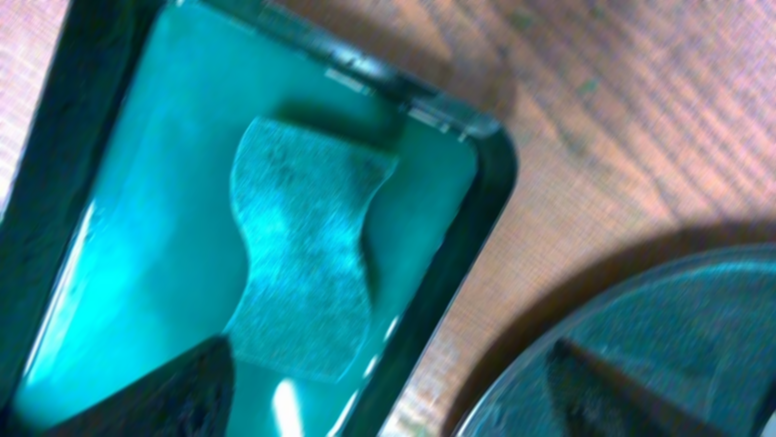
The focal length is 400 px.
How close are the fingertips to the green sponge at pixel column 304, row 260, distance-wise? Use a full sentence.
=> The gap from the gripper tips to the green sponge at pixel column 304, row 260 is around 9.7cm.
